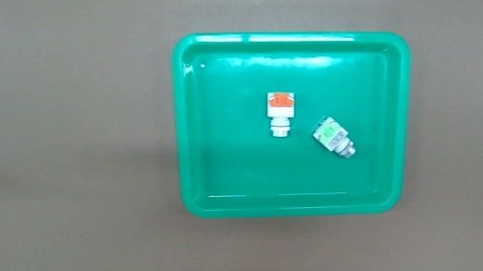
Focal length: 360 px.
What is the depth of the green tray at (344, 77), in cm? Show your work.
True span ≈ 33.1 cm
Edge pixels: (177, 125), (406, 123)
Apparent span = √((406 − 177)² + (125 − 123)²) = 229 px
Depth = focal length × true span ÷ apparent span = 360 × 33.1 ÷ 229 = 52.0 cm
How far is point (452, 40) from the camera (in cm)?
52.6
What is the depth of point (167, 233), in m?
0.573
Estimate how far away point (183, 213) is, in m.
0.566
